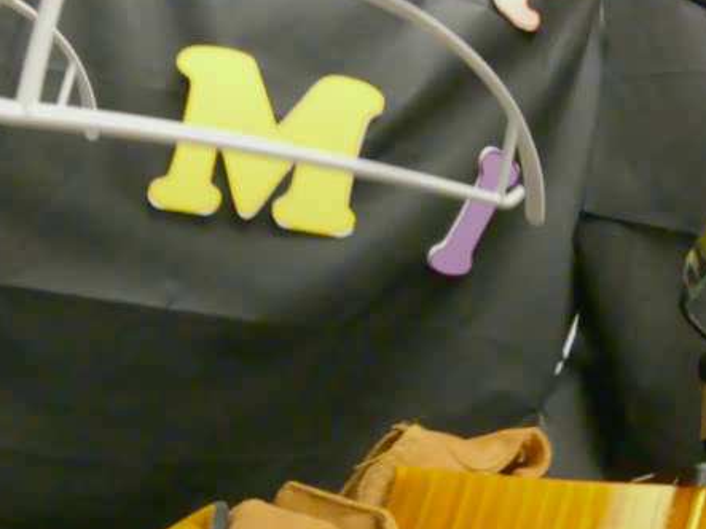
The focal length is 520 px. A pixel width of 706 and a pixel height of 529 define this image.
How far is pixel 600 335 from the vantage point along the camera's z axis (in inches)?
37.90

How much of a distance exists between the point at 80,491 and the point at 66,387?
0.254m

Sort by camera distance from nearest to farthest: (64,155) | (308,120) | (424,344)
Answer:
(64,155)
(308,120)
(424,344)

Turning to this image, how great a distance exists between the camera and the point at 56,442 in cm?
69.8

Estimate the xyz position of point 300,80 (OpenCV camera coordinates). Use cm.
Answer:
(-7.0, -31.9, 74.0)

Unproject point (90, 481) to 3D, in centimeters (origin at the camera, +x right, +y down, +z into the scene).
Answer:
(-44.4, 43.6, 74.1)

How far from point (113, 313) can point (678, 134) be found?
1046 mm

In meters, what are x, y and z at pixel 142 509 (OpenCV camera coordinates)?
(-0.370, 0.517, 0.797)

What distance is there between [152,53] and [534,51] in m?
0.694

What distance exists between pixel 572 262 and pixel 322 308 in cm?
55.2

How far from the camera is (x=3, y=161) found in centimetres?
57.0

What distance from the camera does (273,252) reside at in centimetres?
76.9

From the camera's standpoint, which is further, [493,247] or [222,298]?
[493,247]

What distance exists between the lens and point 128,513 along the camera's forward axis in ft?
2.589

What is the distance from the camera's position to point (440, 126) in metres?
0.861

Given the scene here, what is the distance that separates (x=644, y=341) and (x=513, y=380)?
0.978 ft

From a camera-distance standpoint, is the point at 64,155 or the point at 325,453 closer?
the point at 64,155

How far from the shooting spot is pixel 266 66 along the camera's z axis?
715 mm

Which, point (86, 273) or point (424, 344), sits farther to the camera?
point (424, 344)

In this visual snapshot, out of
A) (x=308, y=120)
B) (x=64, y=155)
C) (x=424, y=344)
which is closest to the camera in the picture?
(x=64, y=155)

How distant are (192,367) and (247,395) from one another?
114 mm

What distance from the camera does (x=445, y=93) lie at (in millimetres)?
832

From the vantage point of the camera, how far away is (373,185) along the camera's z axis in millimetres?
816
